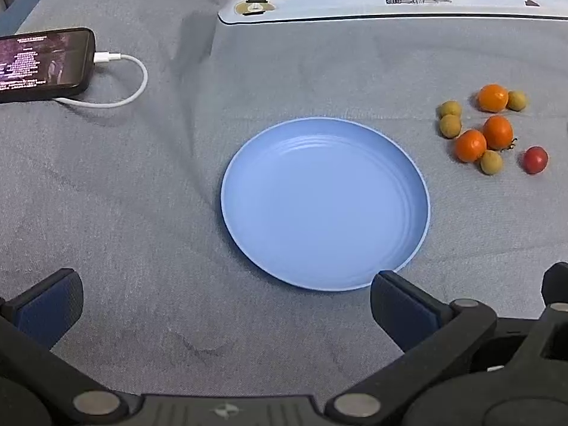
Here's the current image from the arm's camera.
Would the yellow-green fruit seen at column 448, row 124 appear on the right or left if this photo were shown unmirrored? right
Splitting the picture with one vertical line so the red tomato seen at column 534, row 159 and the yellow-green fruit seen at column 448, row 124 land on different sides, which side gets the red tomato seen at column 534, row 159: left or right? right
